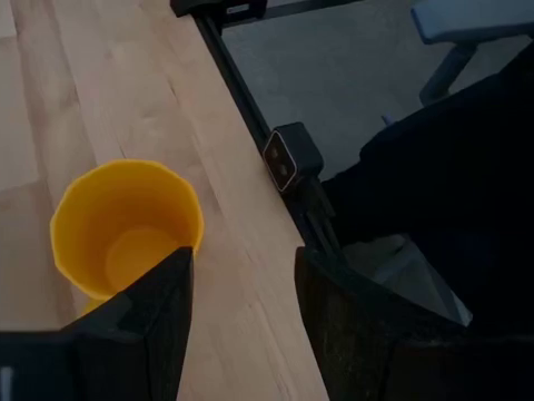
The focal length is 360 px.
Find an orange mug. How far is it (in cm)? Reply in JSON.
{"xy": [127, 217], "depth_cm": 28.1}
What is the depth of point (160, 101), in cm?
36.8
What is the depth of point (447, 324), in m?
0.063
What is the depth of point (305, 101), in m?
1.461
